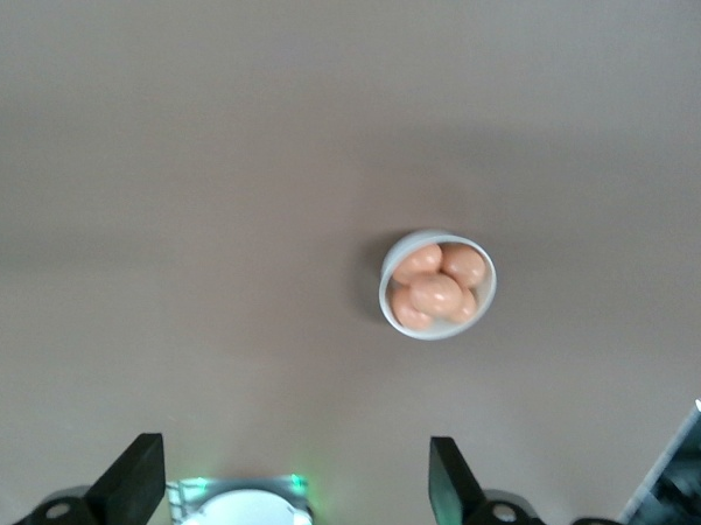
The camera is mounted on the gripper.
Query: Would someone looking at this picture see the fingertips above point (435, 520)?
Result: Yes.
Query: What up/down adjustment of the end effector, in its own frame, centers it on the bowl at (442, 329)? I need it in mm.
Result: Move the gripper 30 millimeters down.
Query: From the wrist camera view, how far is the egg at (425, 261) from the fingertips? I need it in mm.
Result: I estimate 306 millimeters.
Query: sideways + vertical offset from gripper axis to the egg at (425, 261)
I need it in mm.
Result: The gripper should go 106 millimeters right and 47 millimeters up.
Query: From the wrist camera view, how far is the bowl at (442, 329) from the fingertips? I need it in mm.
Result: I estimate 353 millimeters.
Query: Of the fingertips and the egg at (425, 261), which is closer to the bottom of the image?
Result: The fingertips are nearer the bottom of the image than the egg at (425, 261).
